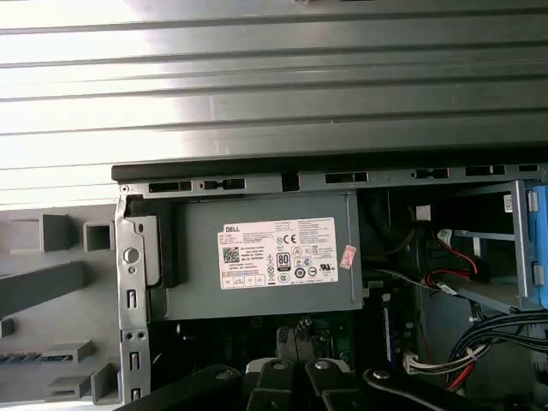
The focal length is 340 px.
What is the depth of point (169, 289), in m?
0.220
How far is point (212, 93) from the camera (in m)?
0.383
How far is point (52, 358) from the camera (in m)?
0.346
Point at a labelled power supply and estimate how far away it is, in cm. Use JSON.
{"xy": [265, 257], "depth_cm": 22.3}
